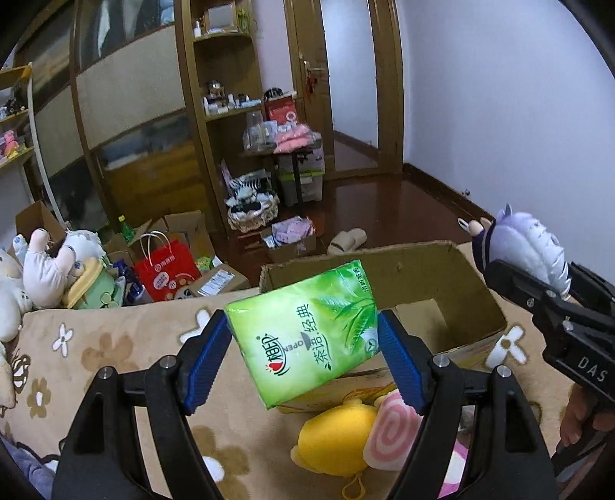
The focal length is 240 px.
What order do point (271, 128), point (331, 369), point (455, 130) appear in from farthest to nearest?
point (455, 130), point (271, 128), point (331, 369)

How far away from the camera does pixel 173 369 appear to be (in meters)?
0.067

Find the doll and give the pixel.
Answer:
(527,250)

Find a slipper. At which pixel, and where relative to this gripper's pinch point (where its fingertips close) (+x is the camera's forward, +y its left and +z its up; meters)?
(346, 240), offset (0.957, -0.193, 0.086)

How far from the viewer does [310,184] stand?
1.489 meters

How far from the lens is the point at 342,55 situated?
134.1 centimetres

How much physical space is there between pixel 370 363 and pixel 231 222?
3.469ft

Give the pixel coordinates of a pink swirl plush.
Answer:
(391, 427)

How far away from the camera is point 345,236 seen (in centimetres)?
109.9

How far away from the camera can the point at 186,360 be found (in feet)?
0.241

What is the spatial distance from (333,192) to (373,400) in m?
1.656

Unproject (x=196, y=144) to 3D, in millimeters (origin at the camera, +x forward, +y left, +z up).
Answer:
(989, 526, 519)

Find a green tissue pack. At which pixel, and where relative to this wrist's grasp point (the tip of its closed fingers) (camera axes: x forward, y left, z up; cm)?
(307, 330), offset (-2.9, -0.2, 0.0)

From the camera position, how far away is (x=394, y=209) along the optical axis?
1502 mm

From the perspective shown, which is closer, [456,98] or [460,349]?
[460,349]

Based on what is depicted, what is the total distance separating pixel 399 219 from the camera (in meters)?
1.396

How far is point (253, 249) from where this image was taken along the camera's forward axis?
1.206m

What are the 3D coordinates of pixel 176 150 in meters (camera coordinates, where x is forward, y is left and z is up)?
(1.044, 0.679, 0.531)

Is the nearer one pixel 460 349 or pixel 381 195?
pixel 460 349

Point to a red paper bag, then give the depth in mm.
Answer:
(165,273), 788 mm

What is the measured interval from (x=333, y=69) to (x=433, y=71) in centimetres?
77.0

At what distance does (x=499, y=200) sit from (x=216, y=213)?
65.67 inches

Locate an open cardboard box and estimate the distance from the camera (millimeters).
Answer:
(391, 269), 286 millimeters
